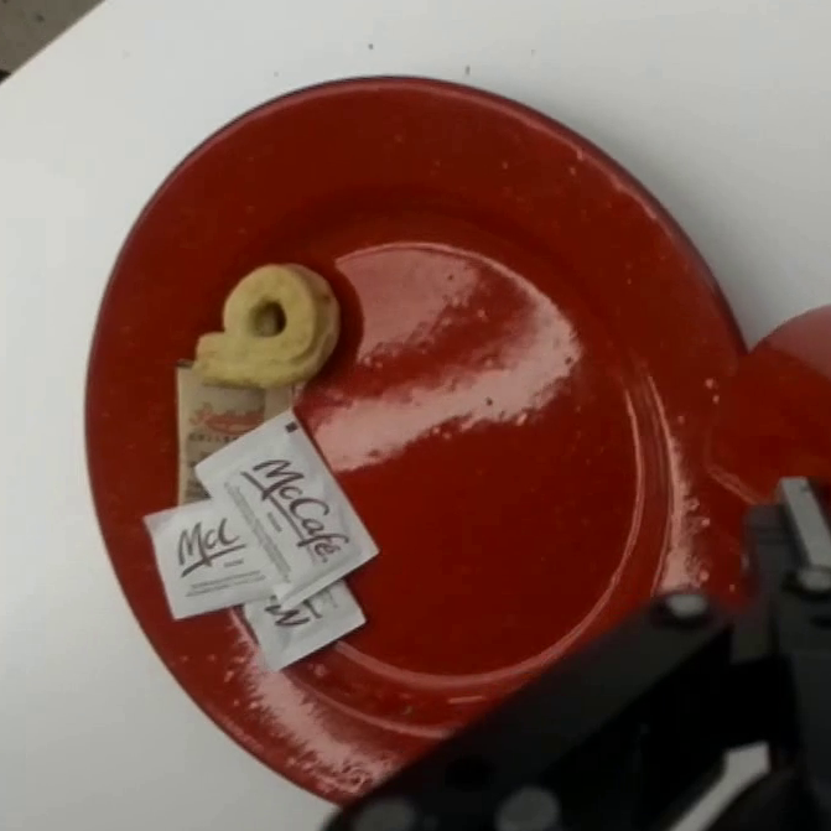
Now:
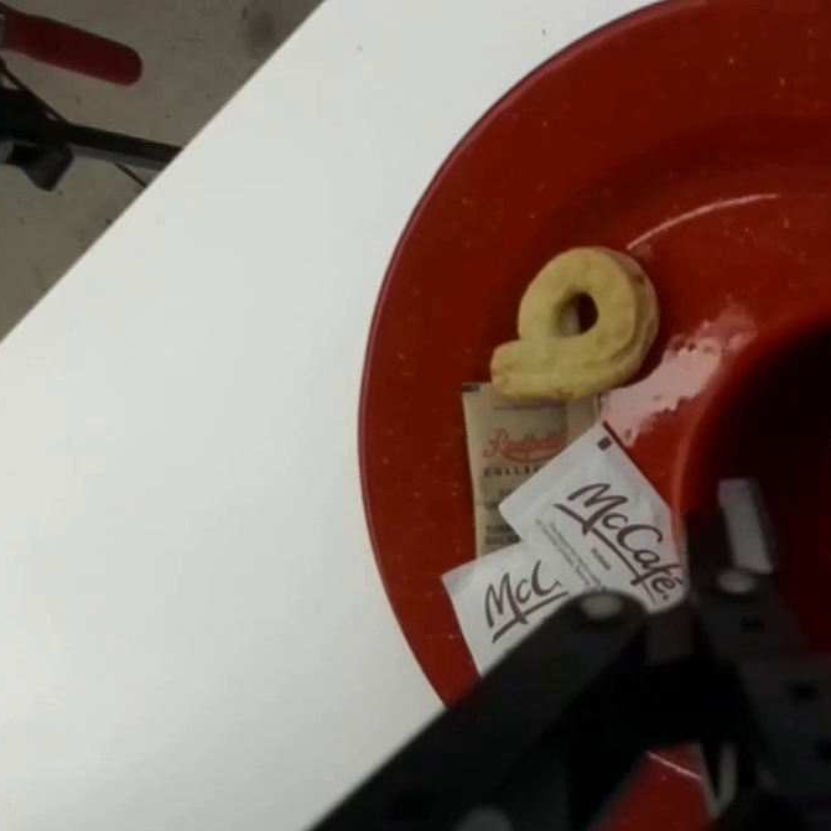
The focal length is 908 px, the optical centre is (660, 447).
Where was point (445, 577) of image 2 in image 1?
[147, 519]
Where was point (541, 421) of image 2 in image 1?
[242, 401]
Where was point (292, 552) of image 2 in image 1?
[37, 477]
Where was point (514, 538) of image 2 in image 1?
[206, 494]
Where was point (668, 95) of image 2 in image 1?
[351, 155]
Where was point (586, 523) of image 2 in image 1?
[265, 491]
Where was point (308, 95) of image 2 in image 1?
[79, 84]
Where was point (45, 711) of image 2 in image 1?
out of view
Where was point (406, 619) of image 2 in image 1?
[113, 550]
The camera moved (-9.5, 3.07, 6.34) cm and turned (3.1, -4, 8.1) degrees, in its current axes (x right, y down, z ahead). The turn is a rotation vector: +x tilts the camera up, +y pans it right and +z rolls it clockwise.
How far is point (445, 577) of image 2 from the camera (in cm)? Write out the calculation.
Same point in image 1: (147, 519)
Lens distortion: small
Corrected for the turn = (147, 519) rotated by (-3.1, 4, -8.1) degrees = (242, 631)
Parallax in x = 242 - 445 = -203 px
Pixels from centre = 242 - 660 = -418 px
Depth = (focal length * move right - pixels from centre * move ahead) / parallax = (908 * (-9.5) - (-418) * 6.34) / (-203) = (-8626 - (-2650.12)) / (-203) = -5975.88 / (-203) = 29.4 cm
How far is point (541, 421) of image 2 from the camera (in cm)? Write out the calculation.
Same point in image 1: (242, 401)
Lens distortion: small
Corrected for the turn = (242, 401) rotated by (-3.1, 4, -8.1) degrees = (317, 504)
Parallax in x = 317 - 541 = -224 px
Pixels from centre = 317 - 660 = -343 px
Depth = (focal length * move right - pixels from centre * move ahead) / parallax = (908 * (-9.5) - (-343) * 6.34) / (-224) = (-8626 - (-2174.62)) / (-224) = -6451.38 / (-224) = 28.8 cm
